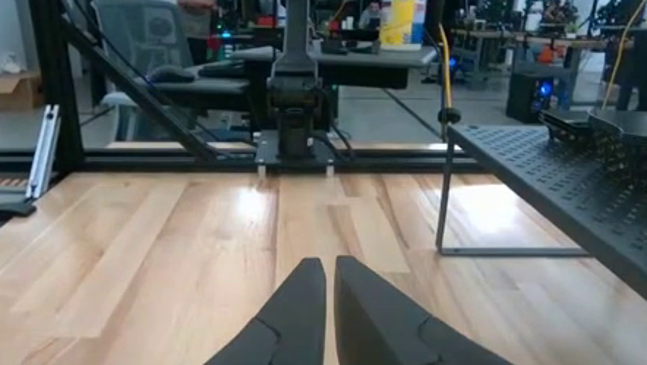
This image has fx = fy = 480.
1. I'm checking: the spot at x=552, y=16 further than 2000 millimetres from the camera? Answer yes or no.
yes
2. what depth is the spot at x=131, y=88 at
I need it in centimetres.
The depth is 70 centimetres.
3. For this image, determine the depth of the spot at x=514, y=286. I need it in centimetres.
Estimated at 46 centimetres.
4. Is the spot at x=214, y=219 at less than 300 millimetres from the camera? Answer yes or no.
no
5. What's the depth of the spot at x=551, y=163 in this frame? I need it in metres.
Its depth is about 0.37 metres.
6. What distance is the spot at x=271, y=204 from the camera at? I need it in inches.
About 25 inches from the camera.
